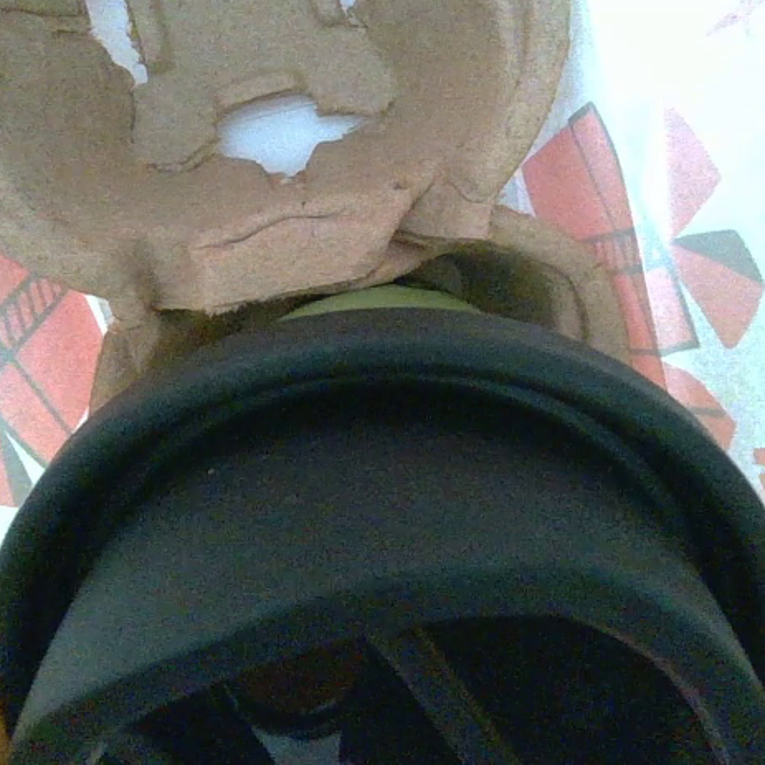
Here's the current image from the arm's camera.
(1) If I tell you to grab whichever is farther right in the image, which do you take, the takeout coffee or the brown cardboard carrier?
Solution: the takeout coffee
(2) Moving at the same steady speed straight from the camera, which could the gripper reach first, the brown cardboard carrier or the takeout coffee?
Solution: the takeout coffee
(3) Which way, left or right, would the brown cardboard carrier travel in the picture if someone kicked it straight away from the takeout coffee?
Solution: left
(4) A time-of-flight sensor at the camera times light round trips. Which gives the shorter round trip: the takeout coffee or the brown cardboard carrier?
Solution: the takeout coffee
